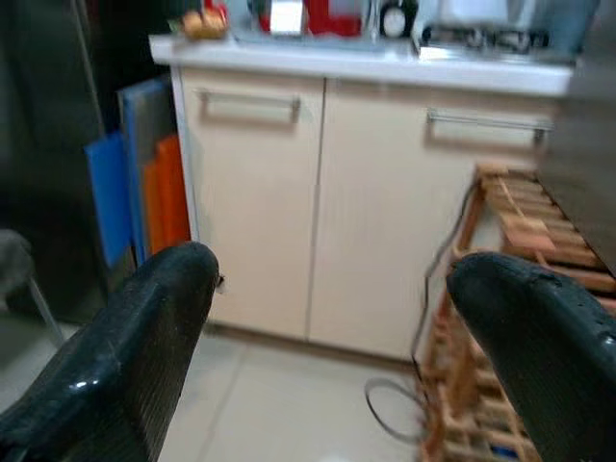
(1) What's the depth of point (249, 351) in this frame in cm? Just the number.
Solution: 110.2
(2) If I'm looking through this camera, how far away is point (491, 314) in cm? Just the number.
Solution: 8.7
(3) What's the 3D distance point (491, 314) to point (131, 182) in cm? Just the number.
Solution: 81.4
